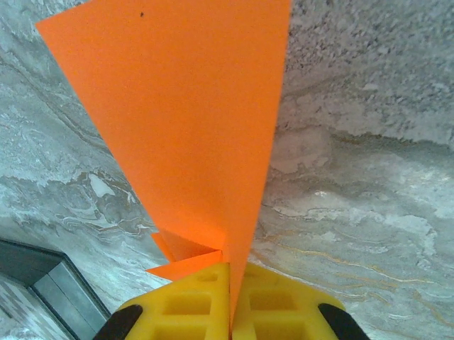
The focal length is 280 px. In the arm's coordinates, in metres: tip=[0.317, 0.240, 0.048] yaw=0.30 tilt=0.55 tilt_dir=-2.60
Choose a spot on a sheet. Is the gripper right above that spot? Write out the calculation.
Sheet: at (184, 120)
Going straight down, the gripper lands at: (270, 216)
Gap right in the picture ≈ -0.034 m
Gap up in the picture ≈ 0.040 m
Picture right, in the arm's axes = (cos(yaw), sin(yaw)) = (cos(0.30), sin(0.30)) = (0.955, 0.296)
Picture up, in the arm's axes = (-sin(yaw), cos(yaw)) = (-0.296, 0.955)
Move = gap right · picture right + gap up · picture up = -0.034 · (0.955, 0.296) + 0.040 · (-0.296, 0.955) = (-0.044, 0.028) m
New position = tip + move = (0.317, 0.240) + (-0.044, 0.028) = (0.273, 0.268) m
Length of the move = √((-0.044)² + 0.028²) = 0.052 m
Lined up (within 0.02 m)? 0.052 ≥ 0.02, so no
